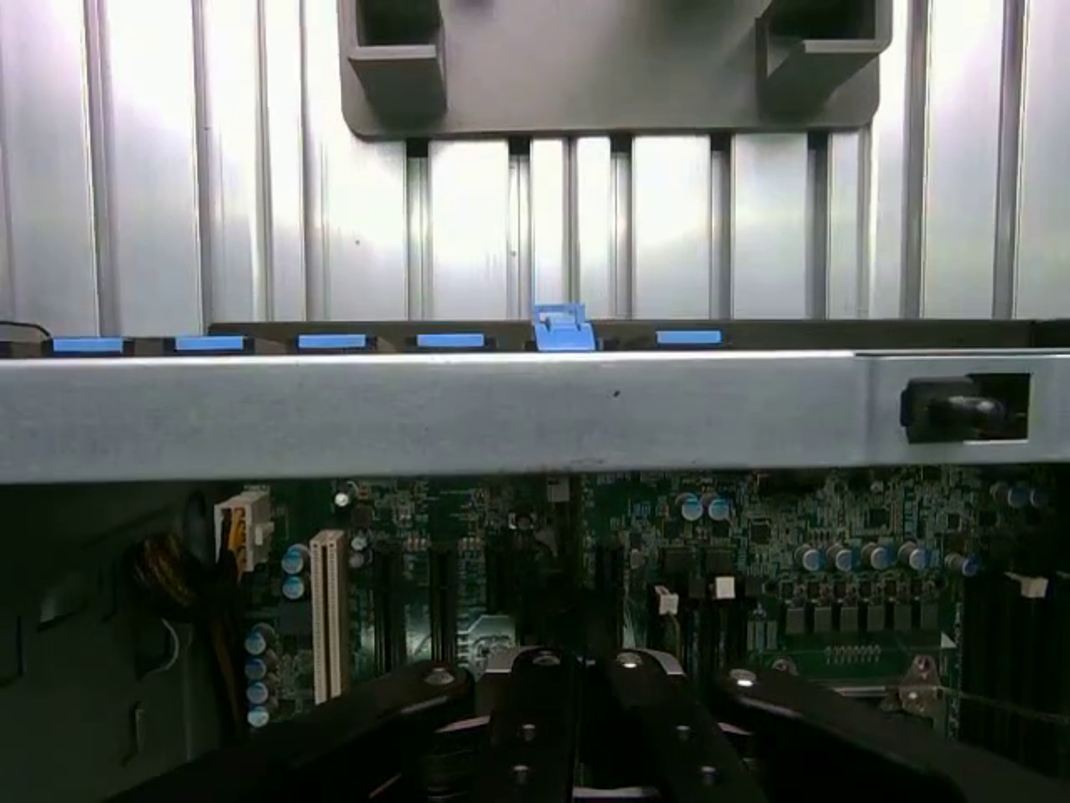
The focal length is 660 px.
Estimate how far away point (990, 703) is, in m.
0.26
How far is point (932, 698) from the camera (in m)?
0.25
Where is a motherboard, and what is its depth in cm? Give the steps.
Pixel: (823, 576)
Opposite edges: (245, 606), (973, 575)
Apparent size = √((973 − 245)² + (606 − 575)²) = 729 px
Physical size ≈ 27.4 cm
Depth = focal length × physical size ÷ apparent size = 660 × 27.4 ÷ 729 = 24.8 cm
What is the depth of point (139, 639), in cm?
18.8
